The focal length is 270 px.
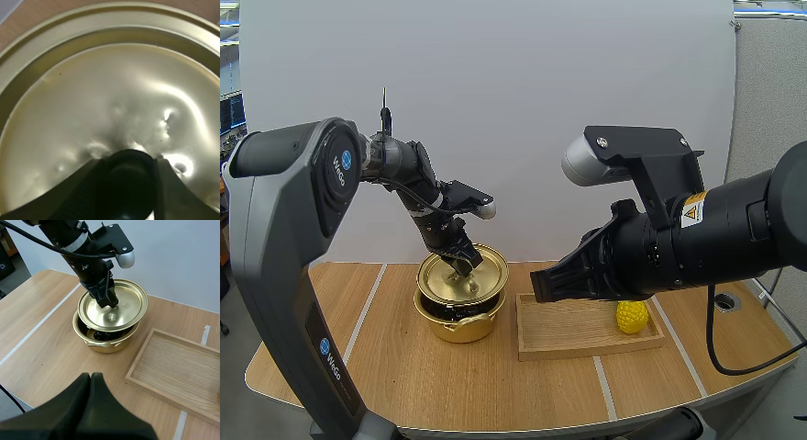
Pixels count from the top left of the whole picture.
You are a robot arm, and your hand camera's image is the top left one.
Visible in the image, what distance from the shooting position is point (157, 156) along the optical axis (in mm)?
137

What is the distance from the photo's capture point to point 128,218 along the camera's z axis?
11.1cm

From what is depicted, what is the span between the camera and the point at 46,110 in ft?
0.475

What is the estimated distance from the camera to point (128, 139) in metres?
0.140

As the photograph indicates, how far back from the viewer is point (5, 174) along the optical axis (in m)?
0.146

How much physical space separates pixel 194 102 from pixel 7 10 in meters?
0.199

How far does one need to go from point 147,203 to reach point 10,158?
0.246ft

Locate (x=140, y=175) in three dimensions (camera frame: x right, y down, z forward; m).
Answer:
(0.013, 0.027, 0.112)

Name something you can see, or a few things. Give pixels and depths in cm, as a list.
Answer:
- gold lid [139, 92]: 13.8 cm

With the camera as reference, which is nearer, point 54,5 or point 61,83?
point 61,83

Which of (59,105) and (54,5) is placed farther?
(54,5)

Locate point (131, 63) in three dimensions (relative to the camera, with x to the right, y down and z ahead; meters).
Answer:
(0.011, -0.024, 0.137)

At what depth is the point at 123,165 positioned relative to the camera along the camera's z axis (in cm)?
11.5

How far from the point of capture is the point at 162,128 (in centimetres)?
13.7

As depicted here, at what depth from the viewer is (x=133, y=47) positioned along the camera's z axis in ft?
0.446

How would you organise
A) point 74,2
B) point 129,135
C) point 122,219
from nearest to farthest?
point 122,219
point 129,135
point 74,2

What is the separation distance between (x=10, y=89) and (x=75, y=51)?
36 millimetres

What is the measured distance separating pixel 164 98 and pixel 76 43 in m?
0.051
